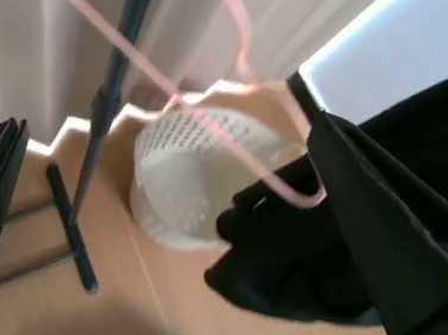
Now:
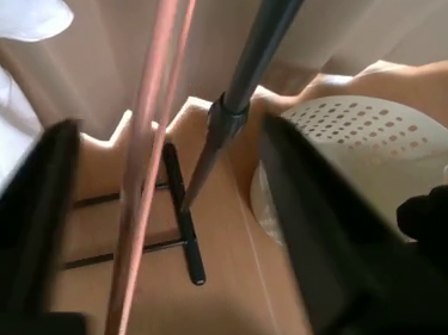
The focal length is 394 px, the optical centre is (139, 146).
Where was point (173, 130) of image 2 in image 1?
[55, 152]
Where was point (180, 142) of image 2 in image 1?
[63, 162]
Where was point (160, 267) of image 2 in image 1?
[53, 282]
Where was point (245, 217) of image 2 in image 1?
[127, 222]
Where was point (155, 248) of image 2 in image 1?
[46, 264]
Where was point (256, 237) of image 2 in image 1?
[138, 240]
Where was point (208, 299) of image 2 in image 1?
[103, 307]
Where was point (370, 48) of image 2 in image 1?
[211, 70]
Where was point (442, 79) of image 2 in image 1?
[266, 95]
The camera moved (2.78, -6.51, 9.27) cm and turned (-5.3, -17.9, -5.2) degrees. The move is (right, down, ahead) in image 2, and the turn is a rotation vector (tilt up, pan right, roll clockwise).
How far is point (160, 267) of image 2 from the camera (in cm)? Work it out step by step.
In image 1: (53, 282)
Lens distortion: small
Without the rotation = (53, 282) rotated by (5.3, 17.9, 5.2) degrees = (168, 237)
Shift in y = 237 - 267 = -30 px
Pixels from centre = 237 - 146 = 91 px
Depth = (focal length × move down - pixels from centre × move ahead) / shift = (394 × (-6.51) - 91 × 9.27) / (-30) = (-2564.94 - 843.57) / (-30) = -3408.51 / (-30) = 113.6 cm
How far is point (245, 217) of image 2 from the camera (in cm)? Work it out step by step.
In image 1: (127, 222)
Lens distortion: small
Without the rotation = (127, 222) rotated by (5.3, 17.9, 5.2) degrees = (247, 191)
Shift in y = 191 - 217 = -26 px
Pixels from centre = 191 - 146 = 45 px
Depth = (focal length × move down - pixels from centre × move ahead) / shift = (394 × (-6.51) - 45 × 9.27) / (-26) = (-2564.94 - 417.15) / (-26) = -2982.09 / (-26) = 114.7 cm
